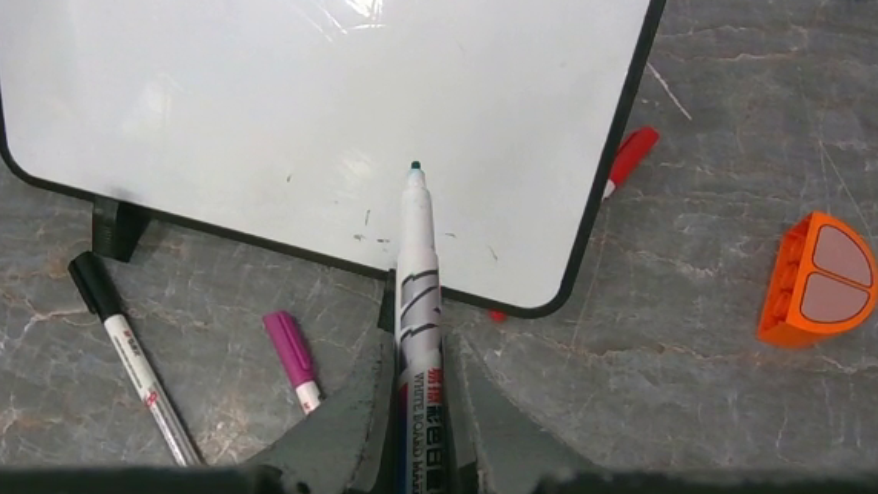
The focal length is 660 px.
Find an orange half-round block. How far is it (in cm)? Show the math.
Location: (823, 292)
Edge pixels: (809, 344), (841, 222)
Size in pixels = sqrt((841 - 809)**2 + (344 - 222)**2) = 126 px
Physical size ~ 6.4 cm
Depth = focal length * physical size / size in pixels = 660 * 6.4 / 126 = 33.5 cm
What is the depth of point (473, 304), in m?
0.322
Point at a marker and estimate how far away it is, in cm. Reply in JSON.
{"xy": [86, 269], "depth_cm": 33.8}
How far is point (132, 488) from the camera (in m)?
0.033
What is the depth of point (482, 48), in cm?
26.8
